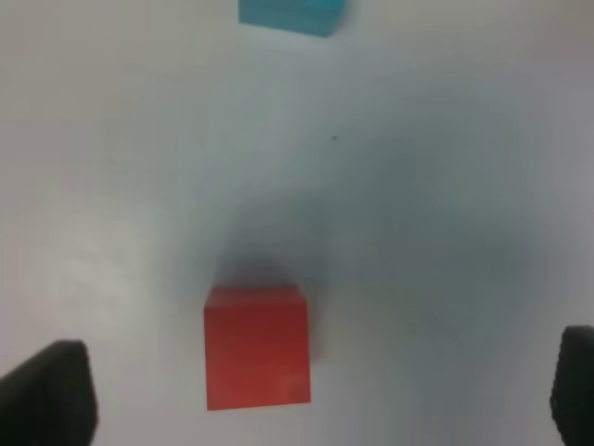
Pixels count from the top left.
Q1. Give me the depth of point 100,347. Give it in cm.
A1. Close to 24.7 cm.

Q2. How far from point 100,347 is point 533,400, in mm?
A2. Just about 201 mm.

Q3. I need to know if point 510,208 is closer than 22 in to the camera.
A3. yep

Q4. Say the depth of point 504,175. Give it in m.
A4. I'd say 0.266 m.

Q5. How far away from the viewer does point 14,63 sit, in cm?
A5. It's about 24.0 cm away.

